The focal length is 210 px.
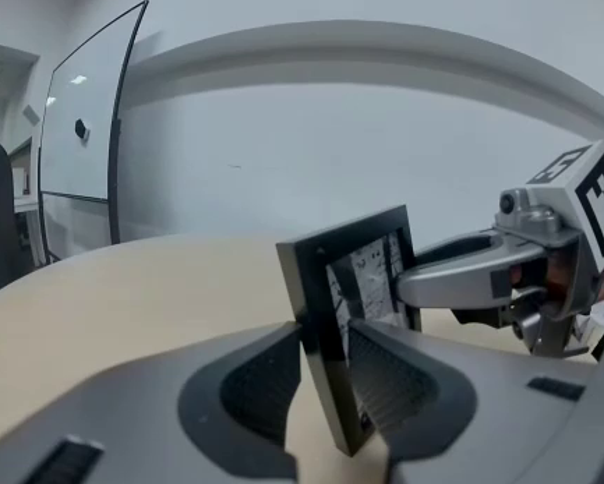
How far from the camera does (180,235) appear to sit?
0.66 m

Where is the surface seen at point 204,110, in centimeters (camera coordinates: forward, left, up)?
(78.8, 44.3, 56.9)

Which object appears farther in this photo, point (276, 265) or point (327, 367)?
point (276, 265)

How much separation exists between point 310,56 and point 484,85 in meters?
0.69

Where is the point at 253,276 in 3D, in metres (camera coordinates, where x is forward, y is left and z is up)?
(0.436, 0.102, -0.073)

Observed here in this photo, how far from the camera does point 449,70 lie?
515 mm

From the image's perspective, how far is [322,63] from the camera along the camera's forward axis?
0.62 meters

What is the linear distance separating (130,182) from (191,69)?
704 millimetres

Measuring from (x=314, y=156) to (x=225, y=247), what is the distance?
0.45 m

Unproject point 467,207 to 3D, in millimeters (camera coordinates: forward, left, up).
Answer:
(632, -608, 118)

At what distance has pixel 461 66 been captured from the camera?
496 mm

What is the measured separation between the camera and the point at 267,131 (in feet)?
2.45

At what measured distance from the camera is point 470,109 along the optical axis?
1.760ft

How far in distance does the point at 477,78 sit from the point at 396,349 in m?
0.98

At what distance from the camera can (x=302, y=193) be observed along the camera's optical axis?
77.8 centimetres

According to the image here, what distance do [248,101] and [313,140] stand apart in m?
0.32

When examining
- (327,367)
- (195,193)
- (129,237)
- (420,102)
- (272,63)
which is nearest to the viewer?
(327,367)

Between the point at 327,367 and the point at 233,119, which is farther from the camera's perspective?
the point at 233,119

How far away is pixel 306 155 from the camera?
28.98 inches

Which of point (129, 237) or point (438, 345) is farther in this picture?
point (129, 237)

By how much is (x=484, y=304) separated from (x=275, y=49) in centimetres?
99.6

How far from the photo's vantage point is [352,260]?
0.417 feet

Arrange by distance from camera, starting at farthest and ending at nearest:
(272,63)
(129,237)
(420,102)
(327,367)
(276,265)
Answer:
(129,237) → (272,63) → (420,102) → (276,265) → (327,367)
